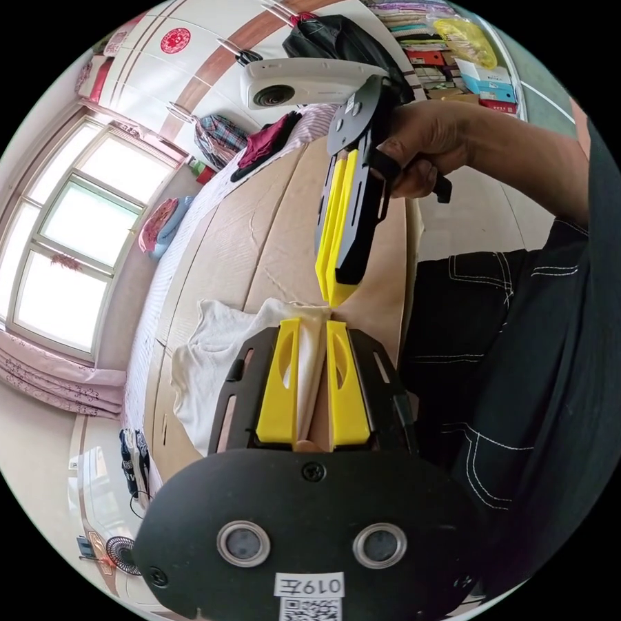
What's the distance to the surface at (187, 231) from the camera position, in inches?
50.9 in.
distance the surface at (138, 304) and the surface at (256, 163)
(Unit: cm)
229.1 cm.
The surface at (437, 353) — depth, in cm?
20.7 cm.
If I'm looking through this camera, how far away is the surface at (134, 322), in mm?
1805 mm.
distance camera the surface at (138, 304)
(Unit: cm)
186.0 cm.
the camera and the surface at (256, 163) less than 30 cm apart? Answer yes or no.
No.
